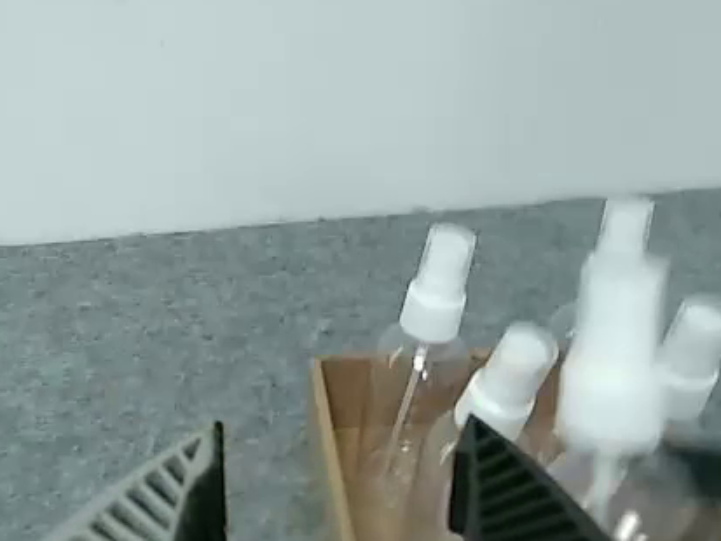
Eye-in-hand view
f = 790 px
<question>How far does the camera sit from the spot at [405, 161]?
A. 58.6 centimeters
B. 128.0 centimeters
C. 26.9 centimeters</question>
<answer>A. 58.6 centimeters</answer>
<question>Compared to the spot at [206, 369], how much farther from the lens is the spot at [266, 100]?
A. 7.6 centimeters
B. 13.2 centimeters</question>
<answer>A. 7.6 centimeters</answer>
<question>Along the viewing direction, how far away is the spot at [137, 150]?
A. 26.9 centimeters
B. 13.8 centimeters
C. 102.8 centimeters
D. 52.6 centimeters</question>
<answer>D. 52.6 centimeters</answer>
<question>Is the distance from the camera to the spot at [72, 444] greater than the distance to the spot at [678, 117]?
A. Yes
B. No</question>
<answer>B. No</answer>
